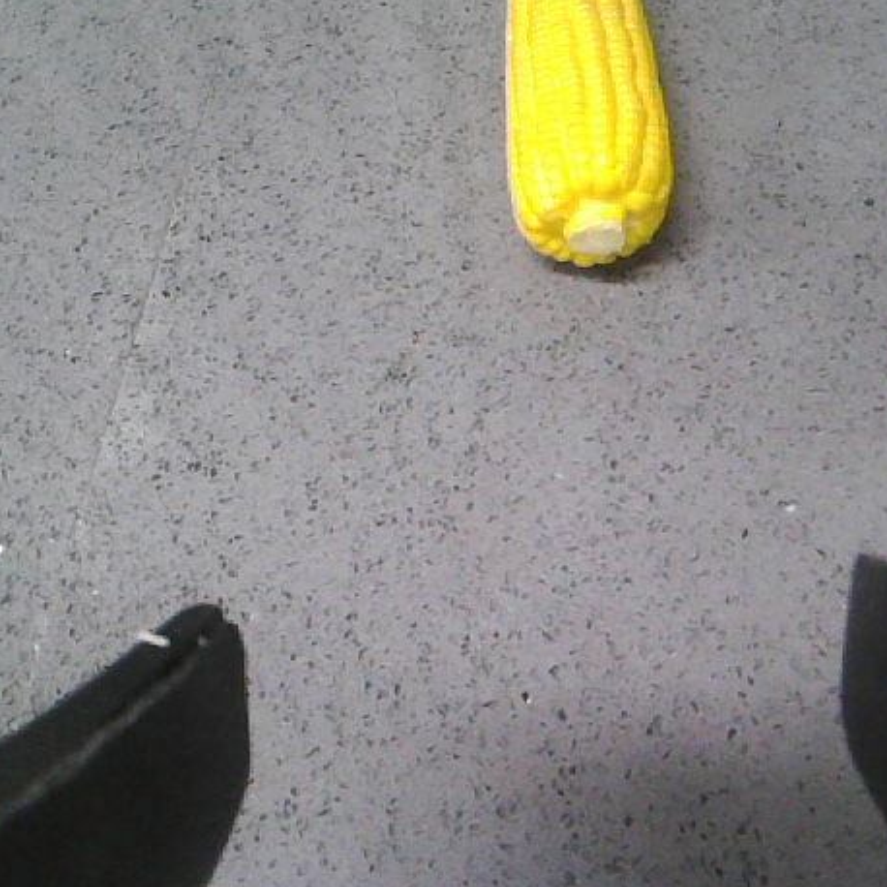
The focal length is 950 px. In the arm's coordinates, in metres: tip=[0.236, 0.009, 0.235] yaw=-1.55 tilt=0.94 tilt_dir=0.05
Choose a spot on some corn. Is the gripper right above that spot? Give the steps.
Corn: at (587, 105)
Going straight down, the gripper lands at: (584, 844)
Gap right in the image: about 0.011 m
Gap up in the image: about 0.197 m
Image right, in the arm's axes = (cos(yaw), sin(yaw)) = (cos(-1.55), sin(-1.55)) = (0.021, -1.000)
Image up, in the arm's axes = (-sin(yaw), cos(yaw)) = (1.000, 0.021)
Move = gap right * image right + gap up * image up = 0.011 * (0.021, -1.000) + 0.197 * (1.000, 0.021) = (0.197, -0.007) m
New position = tip + move = (0.236, 0.009) + (0.197, -0.007) = (0.433, 0.002) m
Distance to move = sqrt(0.197^2 + (-0.007)^2) = 0.197 m
Lined up (within 0.02 m)? 0.197 >= 0.02, so no
